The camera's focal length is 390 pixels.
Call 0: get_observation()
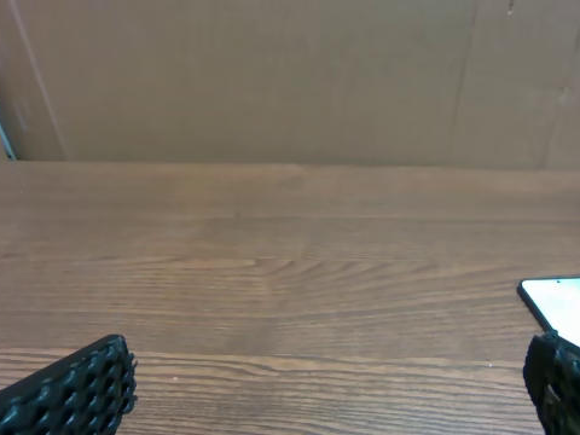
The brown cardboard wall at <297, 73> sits 56.8 centimeters from the camera.
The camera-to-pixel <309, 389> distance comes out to 27.4 centimeters.
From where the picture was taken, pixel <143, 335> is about 32.9 centimeters away.
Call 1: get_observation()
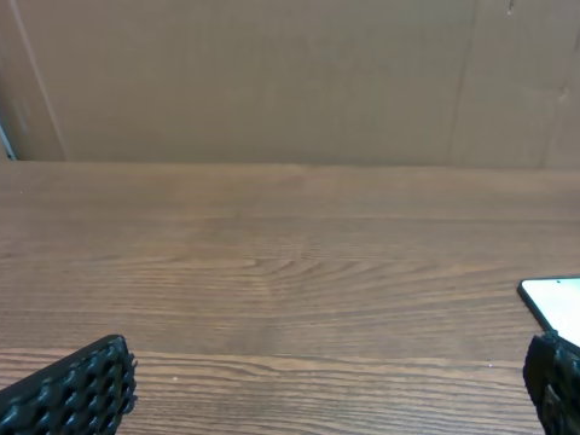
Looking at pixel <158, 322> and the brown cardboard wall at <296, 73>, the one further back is the brown cardboard wall at <296, 73>.
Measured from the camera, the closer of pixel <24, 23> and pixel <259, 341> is pixel <259, 341>.
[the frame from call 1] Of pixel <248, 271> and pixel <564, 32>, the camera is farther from pixel <564, 32>.
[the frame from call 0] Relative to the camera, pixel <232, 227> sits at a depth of 46.7 centimeters.
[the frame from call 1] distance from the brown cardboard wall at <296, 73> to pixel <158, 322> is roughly 39.3 centimeters
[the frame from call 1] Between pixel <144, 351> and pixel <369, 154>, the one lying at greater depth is pixel <369, 154>.
